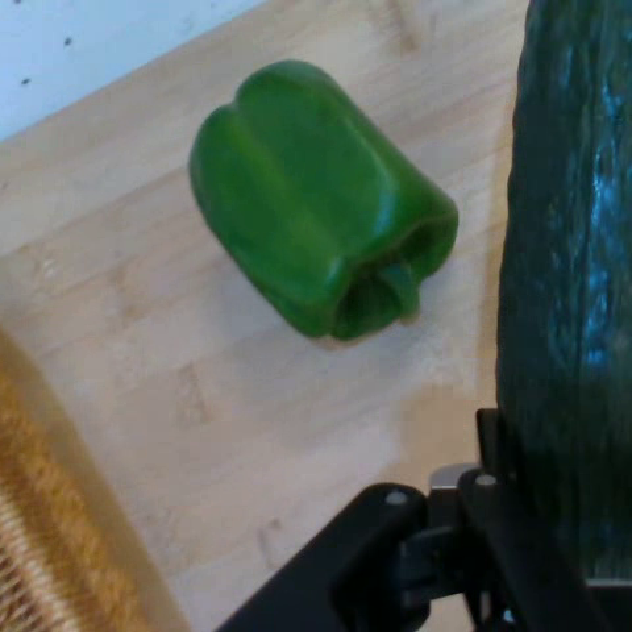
| the glossy green bell pepper grip opening | 62 mm |
| the glossy green bell pepper length | 93 mm |
| the glossy green bell pepper distance from lens | 243 mm |
